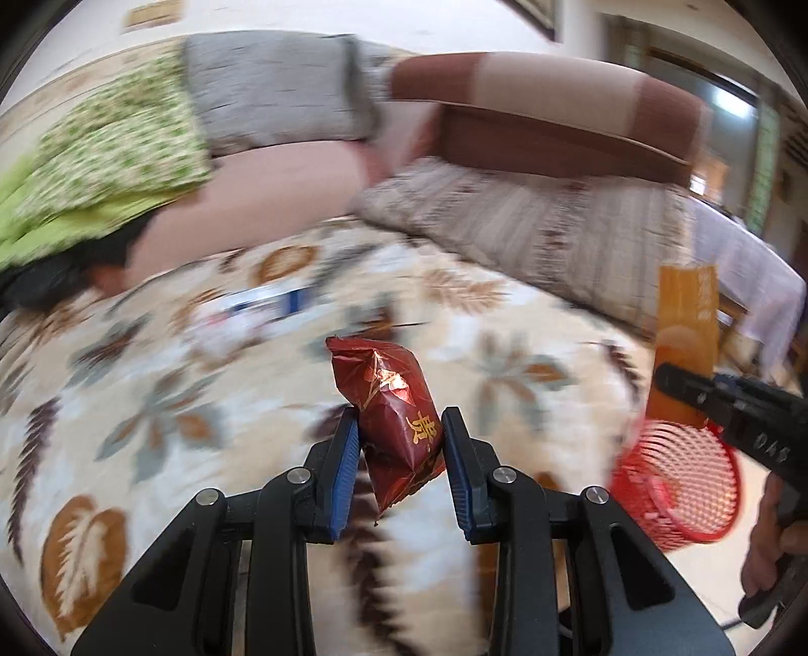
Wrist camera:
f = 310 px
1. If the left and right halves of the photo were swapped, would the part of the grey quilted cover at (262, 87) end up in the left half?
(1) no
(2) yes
1
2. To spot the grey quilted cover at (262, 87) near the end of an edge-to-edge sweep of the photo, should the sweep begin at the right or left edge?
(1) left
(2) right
2
